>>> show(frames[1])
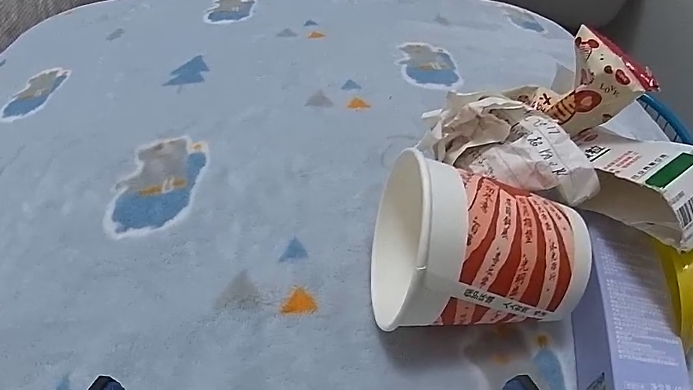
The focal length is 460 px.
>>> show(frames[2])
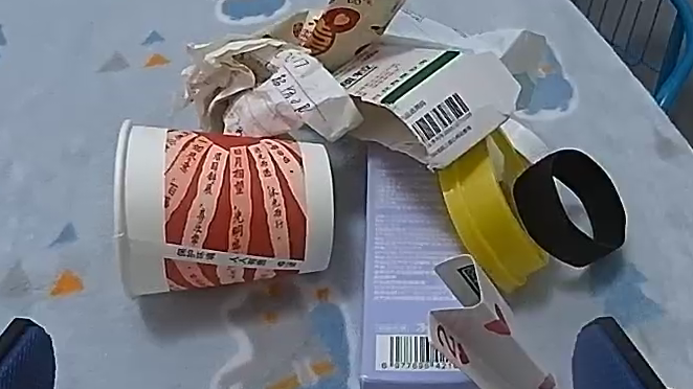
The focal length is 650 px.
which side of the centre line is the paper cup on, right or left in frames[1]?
right

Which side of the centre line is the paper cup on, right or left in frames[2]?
left

